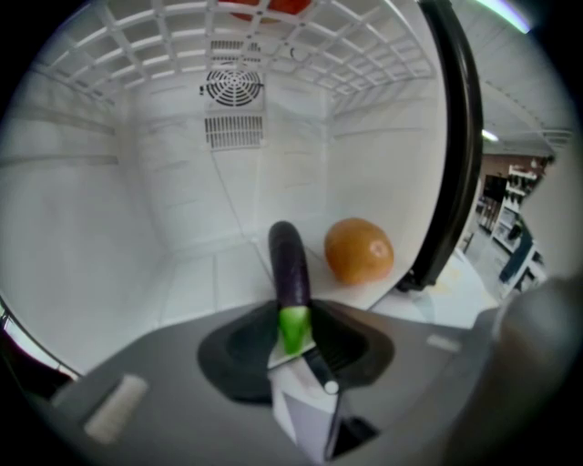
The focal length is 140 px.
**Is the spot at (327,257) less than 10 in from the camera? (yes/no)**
yes

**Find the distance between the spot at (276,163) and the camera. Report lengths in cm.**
It's 21.8 cm away.

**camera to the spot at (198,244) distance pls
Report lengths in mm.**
I'd estimate 204 mm.

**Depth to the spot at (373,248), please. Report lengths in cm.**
Approximately 10.6 cm.

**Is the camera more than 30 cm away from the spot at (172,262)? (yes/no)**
no

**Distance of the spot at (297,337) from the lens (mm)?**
95 mm or so.

